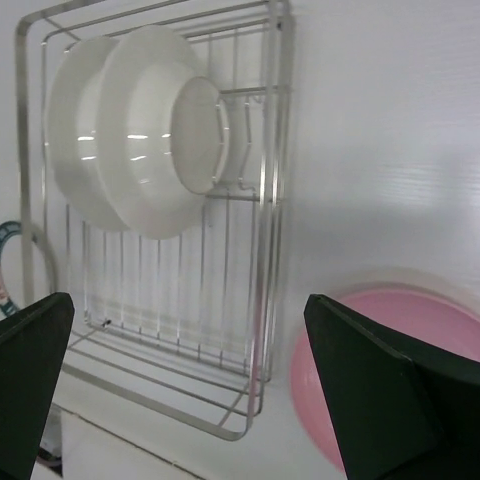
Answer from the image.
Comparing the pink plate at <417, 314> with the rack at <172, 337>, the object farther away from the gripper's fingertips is the rack.
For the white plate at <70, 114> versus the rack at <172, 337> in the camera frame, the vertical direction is up.
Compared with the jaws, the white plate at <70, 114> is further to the left in the image.
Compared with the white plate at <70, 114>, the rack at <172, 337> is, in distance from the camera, farther.
